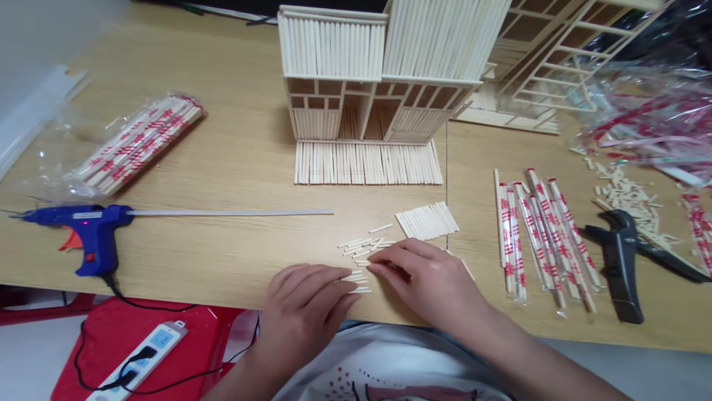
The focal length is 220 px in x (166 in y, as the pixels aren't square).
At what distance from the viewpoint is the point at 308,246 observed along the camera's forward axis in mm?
263

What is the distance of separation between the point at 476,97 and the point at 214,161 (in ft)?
1.484

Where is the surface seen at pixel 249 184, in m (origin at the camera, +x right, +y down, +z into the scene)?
(-0.148, -0.029, 0.291)

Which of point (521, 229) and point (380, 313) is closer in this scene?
point (380, 313)

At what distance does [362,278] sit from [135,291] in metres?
0.262

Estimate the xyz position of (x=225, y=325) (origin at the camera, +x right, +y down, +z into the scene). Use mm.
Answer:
(-284, 360, 404)

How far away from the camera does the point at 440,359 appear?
254mm

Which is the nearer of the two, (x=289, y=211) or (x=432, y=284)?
(x=432, y=284)

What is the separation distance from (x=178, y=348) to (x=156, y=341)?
2.28 inches

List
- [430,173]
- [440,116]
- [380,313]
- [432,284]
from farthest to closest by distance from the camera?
1. [430,173]
2. [440,116]
3. [380,313]
4. [432,284]

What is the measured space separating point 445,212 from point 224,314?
52.5cm

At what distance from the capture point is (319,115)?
0.284 m

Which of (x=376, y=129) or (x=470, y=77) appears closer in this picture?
(x=470, y=77)

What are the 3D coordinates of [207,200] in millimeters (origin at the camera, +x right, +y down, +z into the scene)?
(-199, -1, 271)

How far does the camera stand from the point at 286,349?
0.166m

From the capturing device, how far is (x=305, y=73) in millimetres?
227

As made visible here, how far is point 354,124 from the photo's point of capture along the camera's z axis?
14.06 inches

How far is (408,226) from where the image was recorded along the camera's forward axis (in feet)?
0.967

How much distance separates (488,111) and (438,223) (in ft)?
0.946

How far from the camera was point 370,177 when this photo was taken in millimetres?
321

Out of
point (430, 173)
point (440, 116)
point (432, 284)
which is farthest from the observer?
point (430, 173)

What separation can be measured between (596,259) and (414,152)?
0.325 m

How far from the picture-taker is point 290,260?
251mm
